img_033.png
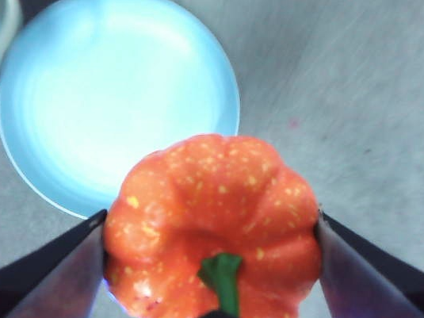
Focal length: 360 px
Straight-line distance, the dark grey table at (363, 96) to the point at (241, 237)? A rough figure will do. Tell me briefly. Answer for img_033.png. Looks like 32 cm.
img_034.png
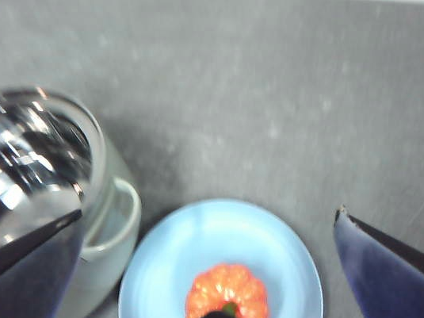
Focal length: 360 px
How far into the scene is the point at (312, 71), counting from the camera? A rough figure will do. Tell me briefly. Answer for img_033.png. 37 cm.
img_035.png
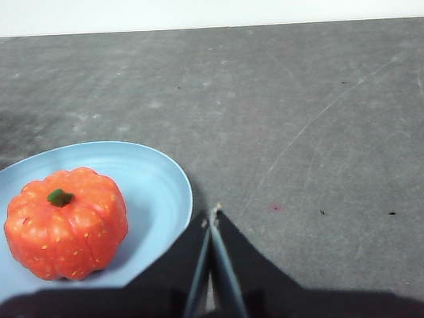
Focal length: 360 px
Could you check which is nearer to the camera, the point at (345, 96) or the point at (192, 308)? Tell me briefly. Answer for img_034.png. The point at (192, 308), I think.
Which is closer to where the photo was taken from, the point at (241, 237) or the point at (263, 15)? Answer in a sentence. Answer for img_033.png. That's the point at (241, 237).
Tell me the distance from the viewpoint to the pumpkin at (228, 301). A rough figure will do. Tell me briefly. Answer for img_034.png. 32 cm or so.
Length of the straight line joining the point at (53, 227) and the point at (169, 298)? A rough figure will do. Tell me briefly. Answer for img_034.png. Close to 30 cm.
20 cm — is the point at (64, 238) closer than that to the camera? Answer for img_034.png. yes
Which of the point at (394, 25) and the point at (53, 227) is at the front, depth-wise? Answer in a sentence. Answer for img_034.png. I'd say the point at (53, 227).
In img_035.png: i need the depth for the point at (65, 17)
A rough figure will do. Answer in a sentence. I'd estimate 76 cm.
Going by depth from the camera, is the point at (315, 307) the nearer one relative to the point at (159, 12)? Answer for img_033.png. no
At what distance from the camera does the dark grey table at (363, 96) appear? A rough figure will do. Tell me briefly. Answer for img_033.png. Somewhere near 38 cm.
